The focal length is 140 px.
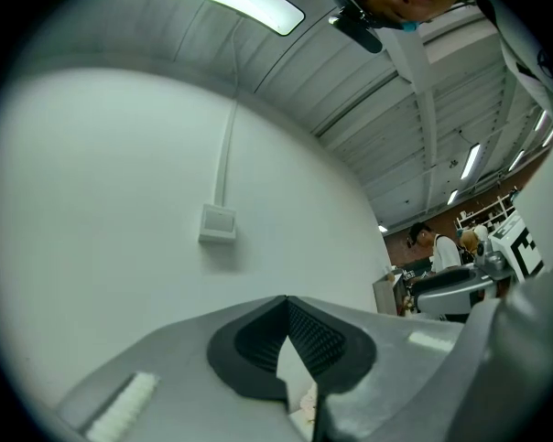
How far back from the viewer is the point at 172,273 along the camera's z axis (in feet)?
0.80

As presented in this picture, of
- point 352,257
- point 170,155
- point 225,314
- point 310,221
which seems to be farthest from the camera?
point 352,257

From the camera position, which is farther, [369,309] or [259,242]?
[369,309]

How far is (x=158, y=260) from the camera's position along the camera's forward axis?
0.24 metres

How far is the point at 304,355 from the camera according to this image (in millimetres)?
69

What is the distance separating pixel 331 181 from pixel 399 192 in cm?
290.8

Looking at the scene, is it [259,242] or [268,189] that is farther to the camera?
[268,189]

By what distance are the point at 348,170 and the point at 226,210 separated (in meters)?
1.86

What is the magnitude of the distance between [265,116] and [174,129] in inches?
25.43

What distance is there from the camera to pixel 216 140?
1.538 ft

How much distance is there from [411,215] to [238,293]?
6.13 metres

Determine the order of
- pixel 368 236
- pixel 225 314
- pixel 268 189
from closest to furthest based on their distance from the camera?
pixel 225 314 → pixel 268 189 → pixel 368 236

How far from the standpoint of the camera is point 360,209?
126.7 centimetres

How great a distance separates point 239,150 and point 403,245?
6.29 meters

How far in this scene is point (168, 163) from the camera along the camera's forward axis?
0.33m

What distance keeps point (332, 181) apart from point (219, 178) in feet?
2.98

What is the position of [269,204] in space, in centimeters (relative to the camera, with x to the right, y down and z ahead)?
(-2.5, -6.0, 49.9)

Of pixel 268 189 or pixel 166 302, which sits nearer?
pixel 166 302

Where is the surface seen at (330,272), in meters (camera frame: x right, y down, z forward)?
(0.232, 0.224, 0.553)

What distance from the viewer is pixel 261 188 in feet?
1.67

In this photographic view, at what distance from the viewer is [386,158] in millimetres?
1654

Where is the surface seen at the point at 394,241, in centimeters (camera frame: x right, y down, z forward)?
(466.4, 76.1, 439.9)

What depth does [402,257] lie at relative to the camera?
13.280 feet
